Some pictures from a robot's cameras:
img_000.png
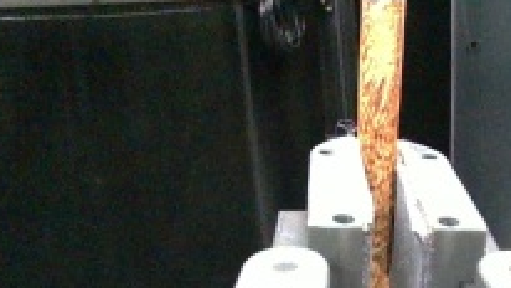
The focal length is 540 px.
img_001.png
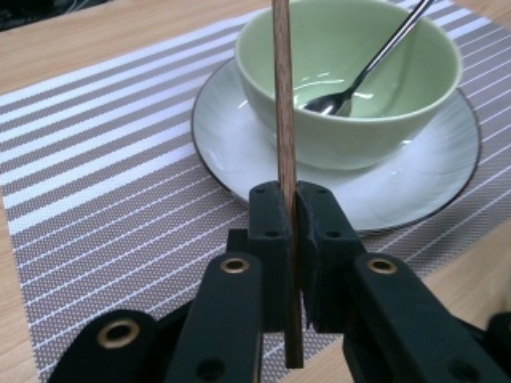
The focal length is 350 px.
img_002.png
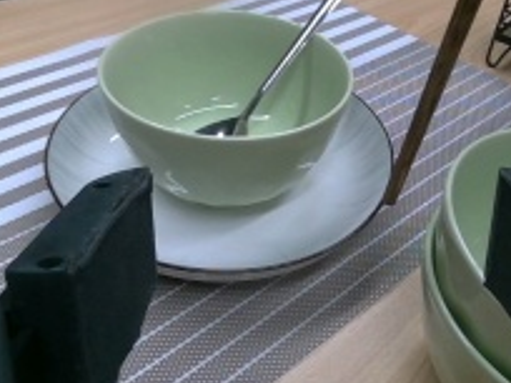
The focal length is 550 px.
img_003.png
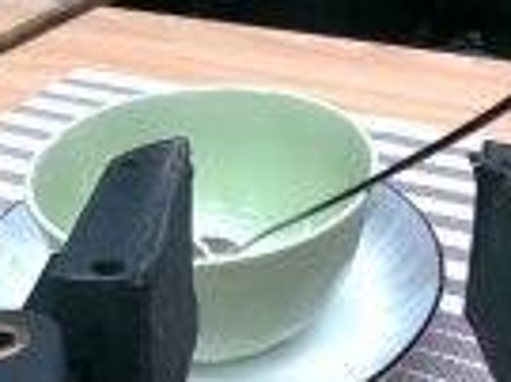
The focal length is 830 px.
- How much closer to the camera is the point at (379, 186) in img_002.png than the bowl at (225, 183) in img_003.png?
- 0.07 m
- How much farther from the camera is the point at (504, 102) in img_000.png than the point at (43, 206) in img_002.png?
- 1.12 m
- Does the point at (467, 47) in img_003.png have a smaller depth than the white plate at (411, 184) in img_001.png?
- no
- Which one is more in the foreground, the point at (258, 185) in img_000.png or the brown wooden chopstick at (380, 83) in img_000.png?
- the brown wooden chopstick at (380, 83) in img_000.png
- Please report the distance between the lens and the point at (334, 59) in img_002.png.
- 0.28 m
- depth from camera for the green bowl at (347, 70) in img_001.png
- 0.25 m
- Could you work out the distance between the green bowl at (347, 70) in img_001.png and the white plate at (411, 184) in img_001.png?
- 0.09 m
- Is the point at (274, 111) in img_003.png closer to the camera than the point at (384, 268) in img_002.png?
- no
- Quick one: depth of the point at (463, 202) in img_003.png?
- 0.39 m
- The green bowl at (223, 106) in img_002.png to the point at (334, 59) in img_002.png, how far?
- 0.07 m
